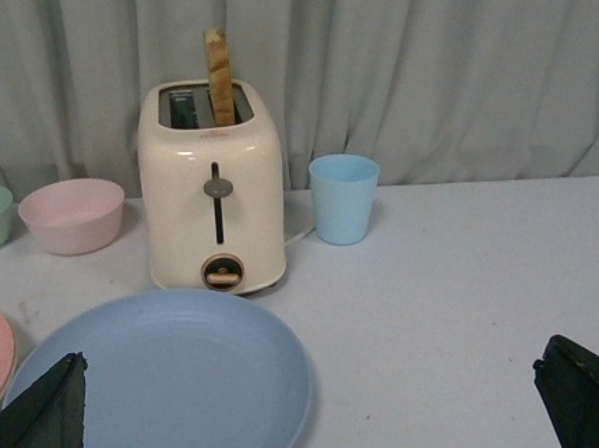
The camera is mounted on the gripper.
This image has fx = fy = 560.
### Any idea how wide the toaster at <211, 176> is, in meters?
0.13 m

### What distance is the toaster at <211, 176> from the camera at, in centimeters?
48 cm

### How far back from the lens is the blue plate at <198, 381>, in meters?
0.45 m

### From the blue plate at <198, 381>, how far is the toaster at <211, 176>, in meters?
0.17 m

